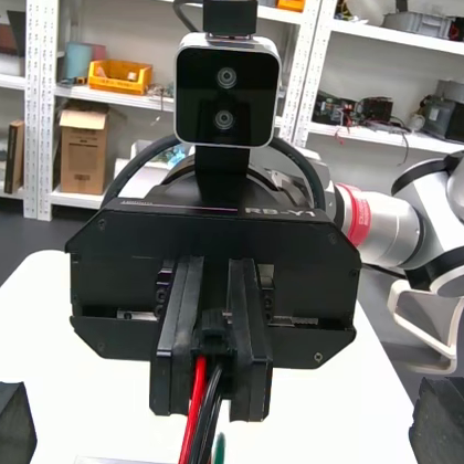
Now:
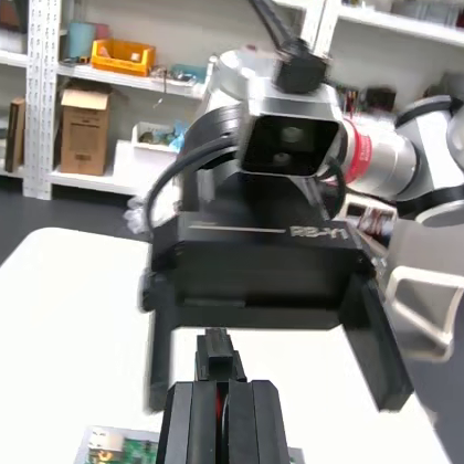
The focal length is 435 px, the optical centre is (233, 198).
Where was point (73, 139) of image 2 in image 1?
[72, 159]
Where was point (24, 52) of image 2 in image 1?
[22, 75]
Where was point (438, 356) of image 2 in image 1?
[442, 368]
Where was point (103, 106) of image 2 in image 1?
[101, 126]
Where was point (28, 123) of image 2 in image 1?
[27, 144]
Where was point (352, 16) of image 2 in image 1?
[346, 30]
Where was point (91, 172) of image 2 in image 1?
[90, 192]
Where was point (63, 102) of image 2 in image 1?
[61, 122]
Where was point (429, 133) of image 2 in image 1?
moved
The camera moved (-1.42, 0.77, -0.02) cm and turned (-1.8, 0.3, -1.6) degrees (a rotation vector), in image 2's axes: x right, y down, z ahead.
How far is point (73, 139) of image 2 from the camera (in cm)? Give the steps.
In image 1: (72, 159)
Lens distortion: small
With the camera's turn undone = (72, 159) rotated by (1.8, -0.3, 1.6) degrees = (70, 141)
Shift in x = 70 - 73 = -3 px, too small to triangulate
Depth by eye ≈ 249.7 cm
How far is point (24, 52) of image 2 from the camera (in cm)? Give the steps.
In image 1: (22, 75)
Lens distortion: small
With the camera's turn undone = (22, 75) rotated by (1.8, -0.3, 1.6) degrees = (21, 54)
Shift in x = 21 - 24 = -3 px, too small to triangulate
Depth by eye ≈ 239.6 cm
